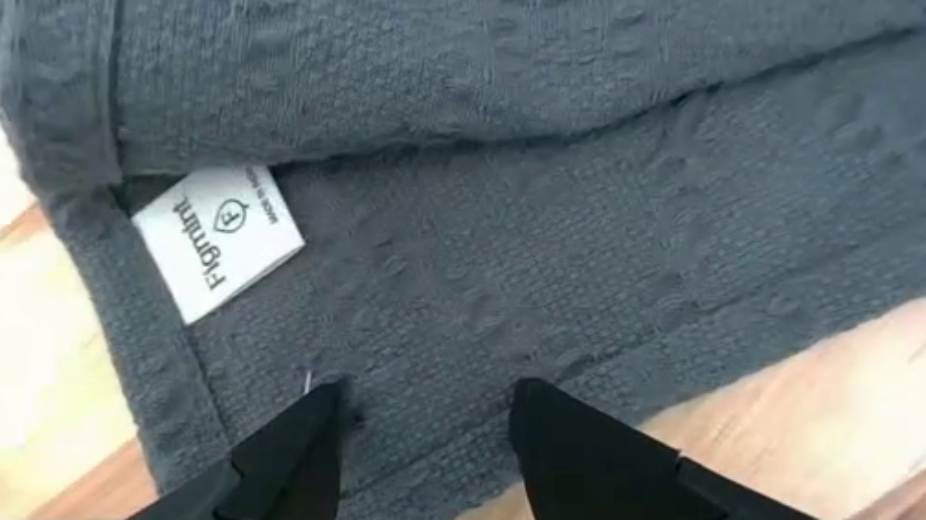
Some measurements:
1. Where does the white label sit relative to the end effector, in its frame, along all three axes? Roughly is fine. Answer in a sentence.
Head 4 centimeters left, 3 centimeters up and 2 centimeters forward.
